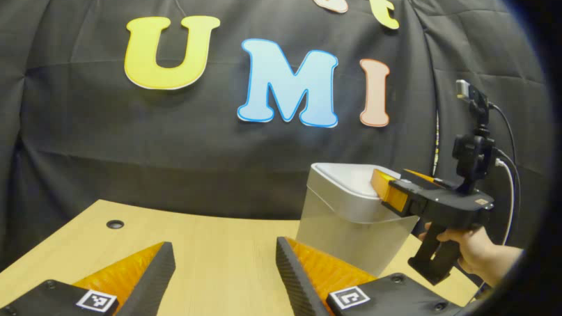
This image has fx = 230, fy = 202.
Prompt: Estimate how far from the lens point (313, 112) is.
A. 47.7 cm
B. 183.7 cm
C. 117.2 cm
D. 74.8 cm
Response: D

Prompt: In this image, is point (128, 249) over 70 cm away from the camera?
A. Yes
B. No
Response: B

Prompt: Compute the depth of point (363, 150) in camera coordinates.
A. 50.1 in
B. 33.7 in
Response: B

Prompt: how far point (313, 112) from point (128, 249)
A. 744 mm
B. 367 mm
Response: A

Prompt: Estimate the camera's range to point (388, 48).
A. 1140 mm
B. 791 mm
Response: B

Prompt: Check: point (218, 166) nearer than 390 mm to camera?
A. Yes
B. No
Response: B

